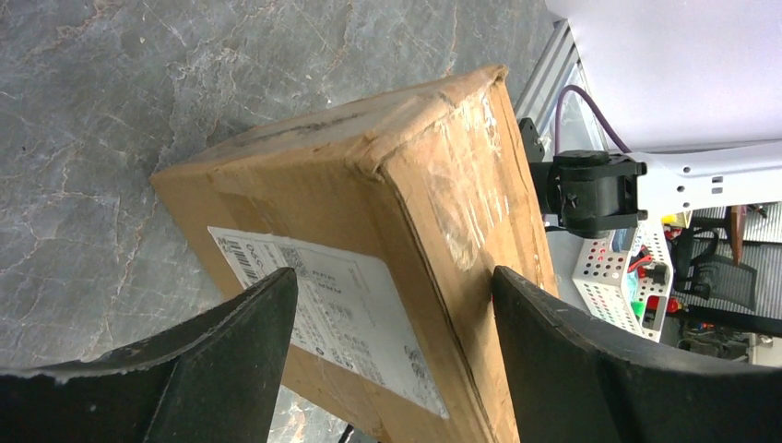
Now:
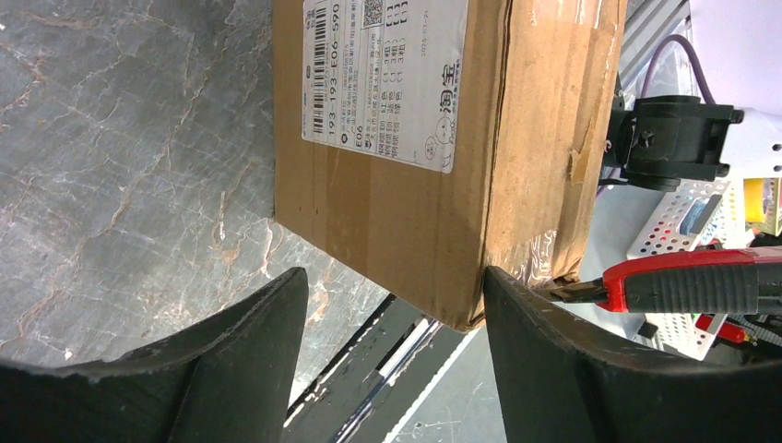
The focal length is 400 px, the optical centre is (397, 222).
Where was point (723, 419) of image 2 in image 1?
on the gripper
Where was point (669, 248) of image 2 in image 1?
[608, 267]
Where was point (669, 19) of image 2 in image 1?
[564, 66]
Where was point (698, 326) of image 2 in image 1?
[645, 325]
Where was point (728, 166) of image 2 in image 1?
[645, 211]
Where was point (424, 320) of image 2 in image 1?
hidden
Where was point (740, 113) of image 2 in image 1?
[644, 165]
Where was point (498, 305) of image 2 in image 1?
on the gripper
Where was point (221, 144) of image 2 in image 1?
[166, 300]
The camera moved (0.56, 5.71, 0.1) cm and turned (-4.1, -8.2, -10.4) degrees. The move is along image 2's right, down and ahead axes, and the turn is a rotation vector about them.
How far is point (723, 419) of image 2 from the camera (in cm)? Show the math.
Match in image 1: it moves with the camera, so can't triangulate
Depth: about 4.2 cm
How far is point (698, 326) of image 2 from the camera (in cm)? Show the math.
Match in image 1: (645, 325)
Lens distortion: small
With the camera's turn undone = (645, 325) rotated by (4.1, 8.2, 10.4) degrees = (703, 356)
Parallax in y = 356 - 326 = 30 px
Pixels from centre = 356 - 222 = 134 px
Depth = (focal length * move down - pixels from centre * move ahead) / parallax = (400 * 5.71 - 134 * 0.1) / 30 = (2284 - 13.4) / 30 = 2270.6 / 30 = 75.7 cm
